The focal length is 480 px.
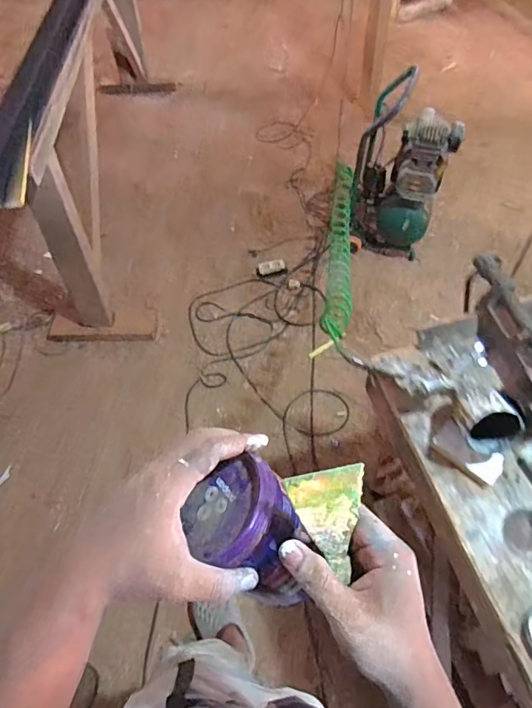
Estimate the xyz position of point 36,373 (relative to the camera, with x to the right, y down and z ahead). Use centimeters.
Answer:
(-84.0, 7.5, 178.5)

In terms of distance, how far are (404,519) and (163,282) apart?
132.9 centimetres

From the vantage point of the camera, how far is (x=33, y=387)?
174.9 centimetres

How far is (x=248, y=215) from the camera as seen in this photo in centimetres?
218.0

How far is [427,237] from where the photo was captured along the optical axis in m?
1.95

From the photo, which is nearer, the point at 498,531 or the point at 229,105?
the point at 498,531

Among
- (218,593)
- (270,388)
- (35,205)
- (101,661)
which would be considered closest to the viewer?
(218,593)

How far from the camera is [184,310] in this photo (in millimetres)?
1915

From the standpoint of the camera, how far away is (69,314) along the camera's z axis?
190.2 centimetres

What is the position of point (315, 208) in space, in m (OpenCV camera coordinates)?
(0.217, -0.630, 2.105)

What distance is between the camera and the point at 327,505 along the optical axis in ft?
1.13

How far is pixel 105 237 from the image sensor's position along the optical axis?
2156 mm

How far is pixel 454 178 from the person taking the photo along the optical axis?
2143 mm

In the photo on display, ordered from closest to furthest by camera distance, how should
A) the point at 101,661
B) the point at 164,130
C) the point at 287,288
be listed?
the point at 101,661
the point at 287,288
the point at 164,130

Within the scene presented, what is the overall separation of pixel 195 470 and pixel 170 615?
1198 millimetres

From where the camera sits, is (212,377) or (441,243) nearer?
(212,377)

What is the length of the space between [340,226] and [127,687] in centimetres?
154.2

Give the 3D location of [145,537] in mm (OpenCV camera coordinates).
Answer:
(-88, 135, 344)

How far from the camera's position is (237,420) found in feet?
5.37

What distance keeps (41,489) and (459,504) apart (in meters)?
1.32

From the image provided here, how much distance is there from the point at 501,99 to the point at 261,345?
181.7 centimetres

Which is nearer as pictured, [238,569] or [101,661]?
[238,569]

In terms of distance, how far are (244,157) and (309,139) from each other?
0.33 meters
